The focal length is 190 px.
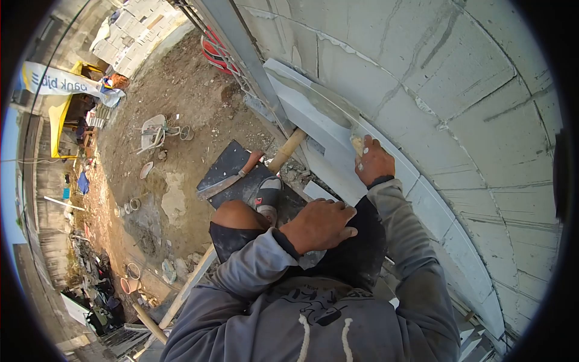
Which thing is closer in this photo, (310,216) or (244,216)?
(310,216)

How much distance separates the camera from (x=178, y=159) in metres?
3.229

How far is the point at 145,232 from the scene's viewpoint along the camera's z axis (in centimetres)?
342.3

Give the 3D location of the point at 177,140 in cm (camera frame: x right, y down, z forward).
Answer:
(-215.7, -72.6, 325.6)

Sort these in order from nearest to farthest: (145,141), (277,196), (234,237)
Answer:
(234,237)
(277,196)
(145,141)

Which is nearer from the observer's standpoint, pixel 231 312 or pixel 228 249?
pixel 231 312

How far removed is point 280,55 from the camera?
0.493 metres

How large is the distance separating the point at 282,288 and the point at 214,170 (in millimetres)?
634

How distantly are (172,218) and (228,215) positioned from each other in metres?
3.317

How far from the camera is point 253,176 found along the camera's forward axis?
2.612ft

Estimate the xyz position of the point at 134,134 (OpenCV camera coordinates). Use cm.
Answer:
(-427.1, -118.9, 392.4)

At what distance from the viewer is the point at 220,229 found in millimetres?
331

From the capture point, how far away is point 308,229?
271mm

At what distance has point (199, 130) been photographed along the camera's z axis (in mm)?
3236

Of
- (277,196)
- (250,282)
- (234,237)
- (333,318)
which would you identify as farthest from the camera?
(277,196)

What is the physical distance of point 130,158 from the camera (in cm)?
395.1

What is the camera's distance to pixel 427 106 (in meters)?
0.243

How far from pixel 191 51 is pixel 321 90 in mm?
5128

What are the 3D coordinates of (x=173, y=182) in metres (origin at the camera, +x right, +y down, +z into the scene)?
(-2.010, 0.116, 2.931)

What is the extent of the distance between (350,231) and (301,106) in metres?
0.343

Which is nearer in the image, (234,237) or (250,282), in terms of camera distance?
(250,282)

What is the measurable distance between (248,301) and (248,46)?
0.471 metres

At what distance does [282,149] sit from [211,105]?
3056 mm
